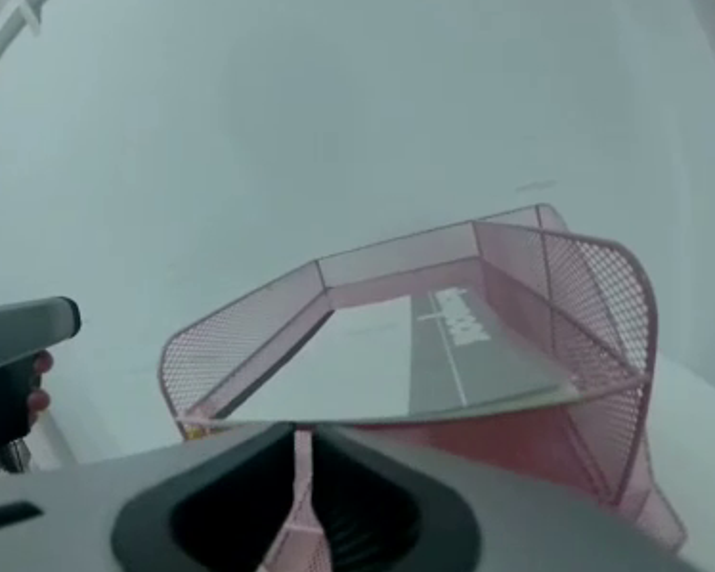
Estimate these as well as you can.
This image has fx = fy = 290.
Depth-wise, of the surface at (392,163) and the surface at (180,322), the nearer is the surface at (392,163).
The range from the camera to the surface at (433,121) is 0.404 m.
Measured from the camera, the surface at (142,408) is 0.567 m away.
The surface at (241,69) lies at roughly 0.399 m from the camera.
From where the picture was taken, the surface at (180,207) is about 0.458 m away.
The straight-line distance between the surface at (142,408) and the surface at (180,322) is 0.300 m.
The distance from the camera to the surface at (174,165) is 0.442 m.
